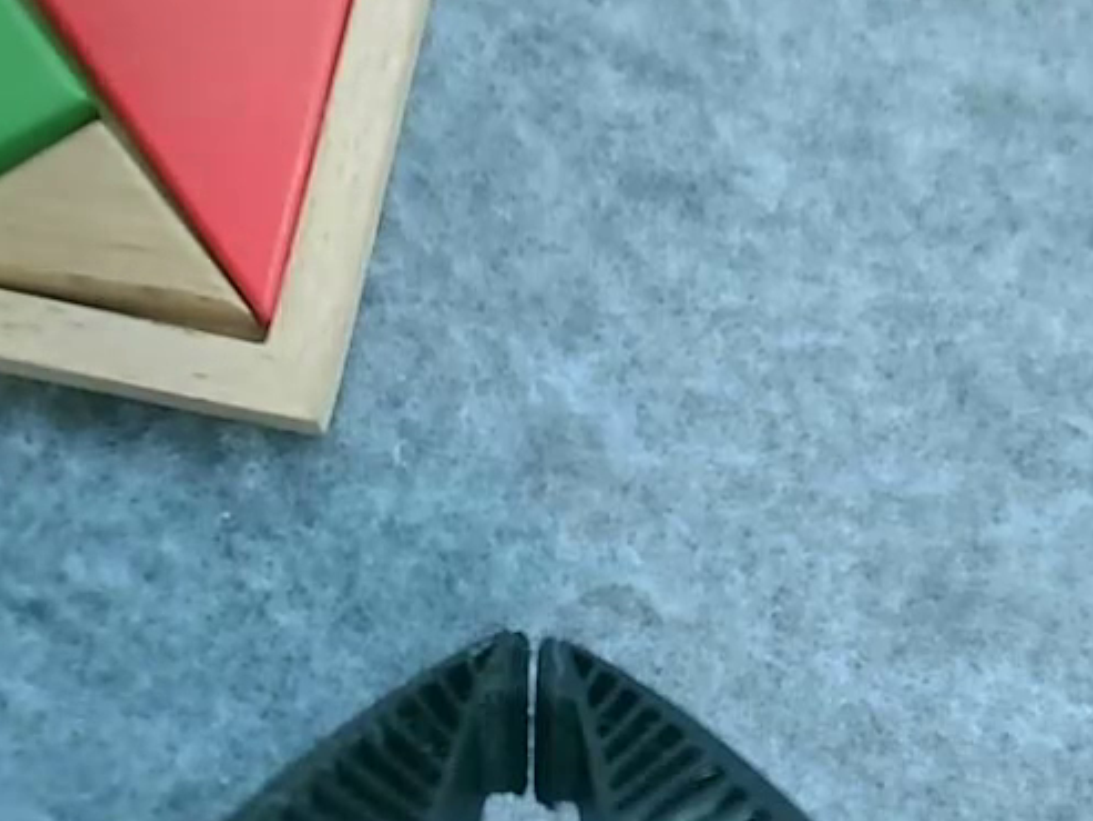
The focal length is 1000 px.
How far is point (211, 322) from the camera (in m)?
0.135
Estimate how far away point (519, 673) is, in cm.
11.9
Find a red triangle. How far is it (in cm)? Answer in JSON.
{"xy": [207, 38], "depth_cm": 14.0}
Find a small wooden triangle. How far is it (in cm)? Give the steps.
Location: (74, 227)
Edge pixels: (67, 299), (103, 125)
Size in the image = √((103 − 67)² + (299 − 125)²) = 178 px
True size ≈ 2.4 cm
Depth = focal length × true size ÷ size in the image = 1000 × 2.4 ÷ 178 = 13.5 cm
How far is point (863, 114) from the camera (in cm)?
16.7
